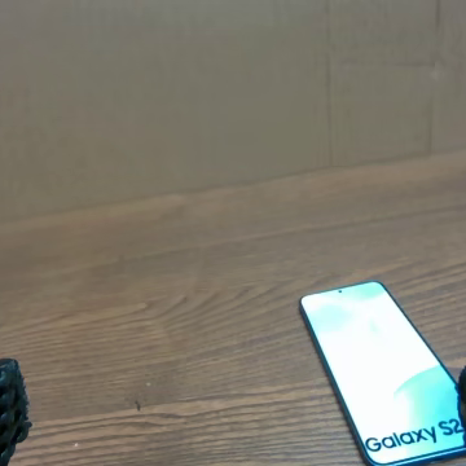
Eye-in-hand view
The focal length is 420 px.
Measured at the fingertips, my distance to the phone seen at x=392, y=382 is 8.8 in.
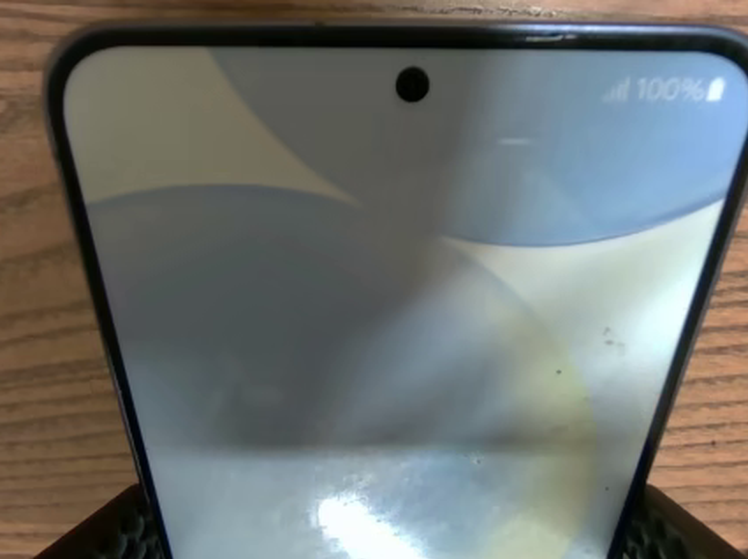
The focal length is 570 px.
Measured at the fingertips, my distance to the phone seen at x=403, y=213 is 2.2 in.
